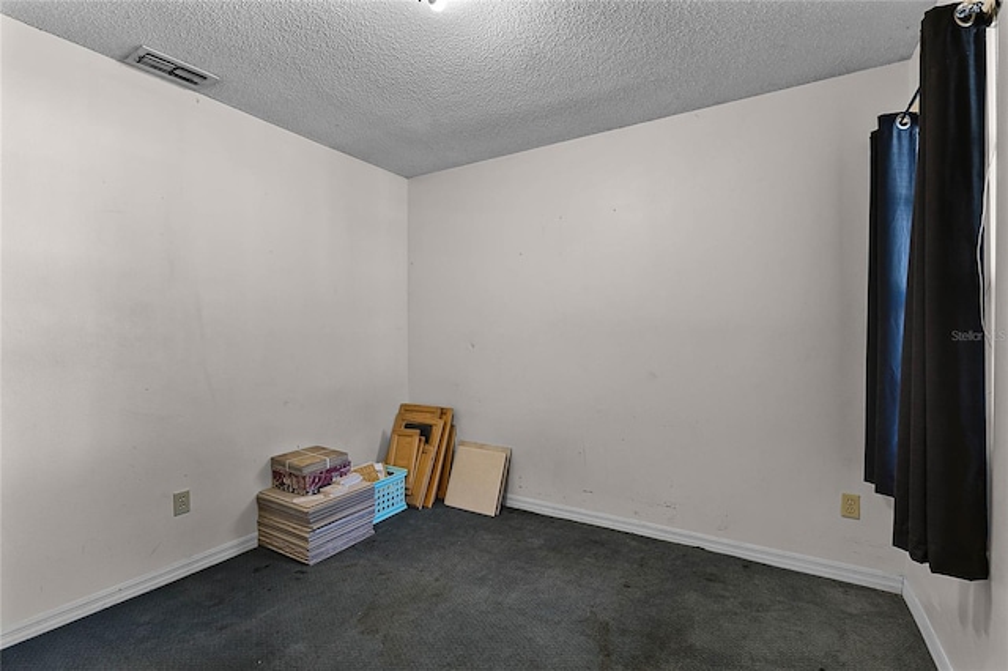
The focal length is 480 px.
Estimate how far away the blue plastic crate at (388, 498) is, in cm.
317.2
